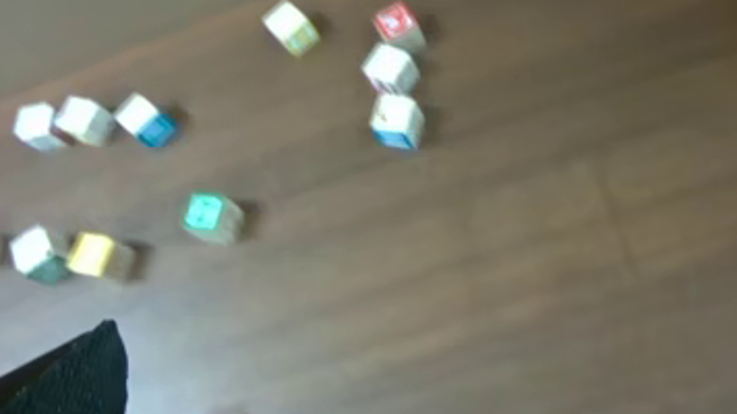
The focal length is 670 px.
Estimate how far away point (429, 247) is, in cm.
50.1
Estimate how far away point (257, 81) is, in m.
0.62
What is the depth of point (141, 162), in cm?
60.1
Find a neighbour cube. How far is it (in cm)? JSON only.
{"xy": [396, 119], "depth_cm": 52.9}
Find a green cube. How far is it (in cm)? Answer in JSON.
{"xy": [212, 222], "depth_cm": 51.9}
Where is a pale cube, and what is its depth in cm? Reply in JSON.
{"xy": [392, 71], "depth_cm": 55.1}
